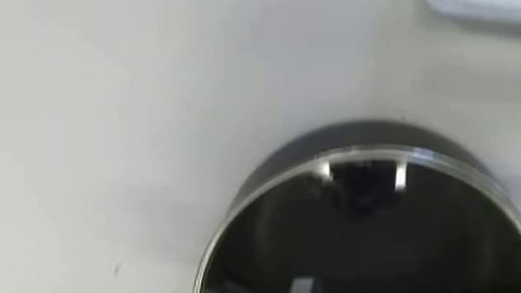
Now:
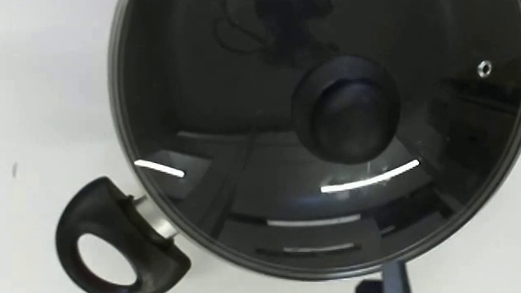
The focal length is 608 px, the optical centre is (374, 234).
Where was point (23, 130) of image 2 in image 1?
[133, 243]
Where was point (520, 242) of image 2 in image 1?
out of view
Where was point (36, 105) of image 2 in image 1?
[149, 228]
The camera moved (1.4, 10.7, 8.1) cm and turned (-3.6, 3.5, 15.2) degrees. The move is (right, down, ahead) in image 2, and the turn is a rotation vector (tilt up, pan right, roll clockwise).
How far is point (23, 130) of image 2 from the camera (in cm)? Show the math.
In image 1: (133, 243)
Lens distortion: small
Without the rotation = (133, 243) rotated by (3.6, -3.5, -15.2) degrees = (96, 274)
Disparity in y = 274 − 130 = 144 px
Pixels from centre = 274 − 234 = 40 px
Depth = (focal length × move down − pixels from centre × move ahead) ÷ disparity = (608 × 10.7 − 40 × 8.1) ÷ 144 = (6505.6 − 324) ÷ 144 = 6181.6 ÷ 144 = 42.9 cm
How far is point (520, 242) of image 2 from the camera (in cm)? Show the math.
In image 1: out of view, so can't triangulate
Depth by eye ≈ 55.9 cm
